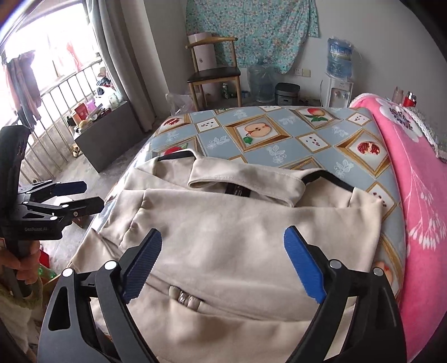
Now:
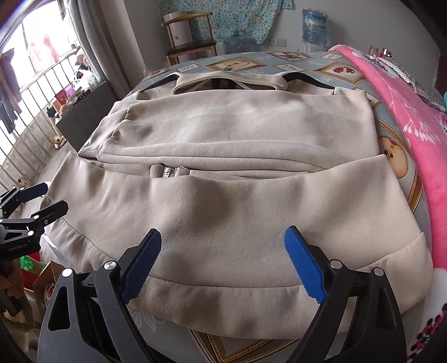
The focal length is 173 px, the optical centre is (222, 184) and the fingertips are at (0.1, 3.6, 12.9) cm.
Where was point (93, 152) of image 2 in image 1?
[114, 240]
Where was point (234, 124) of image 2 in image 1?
[242, 252]
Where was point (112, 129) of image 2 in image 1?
[130, 218]
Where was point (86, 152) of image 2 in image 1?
[108, 236]
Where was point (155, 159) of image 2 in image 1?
[173, 282]
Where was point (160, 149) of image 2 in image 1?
[176, 274]
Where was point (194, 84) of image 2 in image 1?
[209, 181]
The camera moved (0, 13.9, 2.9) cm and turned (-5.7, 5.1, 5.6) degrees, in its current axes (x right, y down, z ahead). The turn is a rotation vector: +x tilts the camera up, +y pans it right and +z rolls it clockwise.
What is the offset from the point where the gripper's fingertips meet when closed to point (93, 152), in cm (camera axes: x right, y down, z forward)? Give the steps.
Match in image 1: (114, 240)
Lens distortion: too large to triangulate
Depth by eye: about 20.7 cm
Right of the camera: about -19.8 cm
Down from the camera: about -4.9 cm
Offset = (right, down, depth) - fingertips = (-19.8, -4.9, 20.7) - (0.1, 3.6, 12.9) = (-19.9, -8.5, 7.8) cm
Would closing now pinch that exact spot? no
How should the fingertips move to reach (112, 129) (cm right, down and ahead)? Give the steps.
Match in image 1: (130, 218)
Lens distortion: too large to triangulate
Depth by eye: about 23.1 cm
Right of the camera: about -18.0 cm
Down from the camera: about -9.1 cm
Offset = (right, down, depth) - fingertips = (-18.0, -9.1, 23.1) - (0.1, 3.6, 12.9) = (-18.1, -12.7, 10.2) cm
Would closing now pinch that exact spot? no
